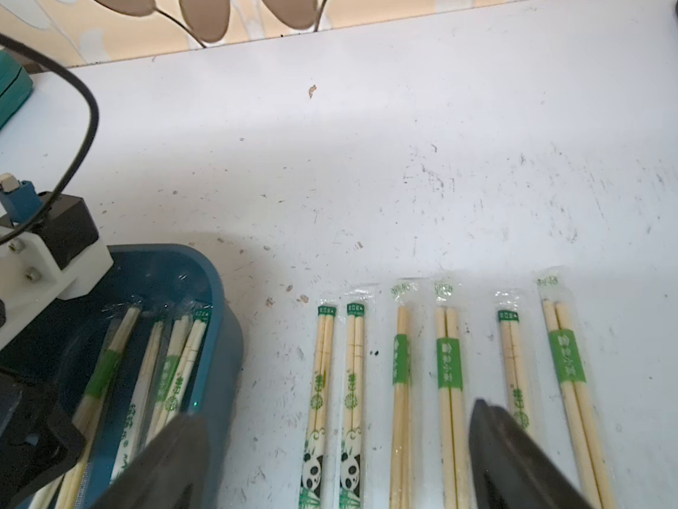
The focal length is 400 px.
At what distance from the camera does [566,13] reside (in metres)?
0.39

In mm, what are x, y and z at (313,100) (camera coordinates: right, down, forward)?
(-26, -151, 399)

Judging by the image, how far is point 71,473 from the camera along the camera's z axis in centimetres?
25.0

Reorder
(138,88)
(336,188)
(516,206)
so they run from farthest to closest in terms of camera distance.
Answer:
(138,88) → (336,188) → (516,206)

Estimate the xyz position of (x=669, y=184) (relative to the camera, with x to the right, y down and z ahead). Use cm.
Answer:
(23.0, -4.6, 27.8)

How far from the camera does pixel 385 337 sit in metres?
0.26

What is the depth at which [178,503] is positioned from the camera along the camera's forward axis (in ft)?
0.31

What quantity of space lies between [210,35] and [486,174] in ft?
1.34

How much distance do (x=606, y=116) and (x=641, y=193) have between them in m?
0.08

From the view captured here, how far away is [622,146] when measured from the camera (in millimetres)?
300

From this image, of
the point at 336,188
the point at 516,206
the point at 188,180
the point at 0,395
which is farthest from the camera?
the point at 188,180

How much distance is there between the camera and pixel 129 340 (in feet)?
0.95

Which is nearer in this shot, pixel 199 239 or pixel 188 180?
pixel 199 239

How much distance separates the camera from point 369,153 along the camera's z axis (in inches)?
13.61

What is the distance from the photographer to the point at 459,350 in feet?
0.82

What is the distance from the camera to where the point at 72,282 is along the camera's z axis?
0.710 feet

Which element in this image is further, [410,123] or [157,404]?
[410,123]

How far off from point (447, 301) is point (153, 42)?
1.682ft

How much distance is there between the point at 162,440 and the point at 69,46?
2.115 ft

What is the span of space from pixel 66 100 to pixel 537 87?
1.826 feet

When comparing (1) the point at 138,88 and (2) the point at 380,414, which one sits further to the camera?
(1) the point at 138,88

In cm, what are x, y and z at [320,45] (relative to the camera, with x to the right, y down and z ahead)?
(-2.1, -23.1, 44.8)

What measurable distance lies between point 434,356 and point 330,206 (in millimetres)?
136
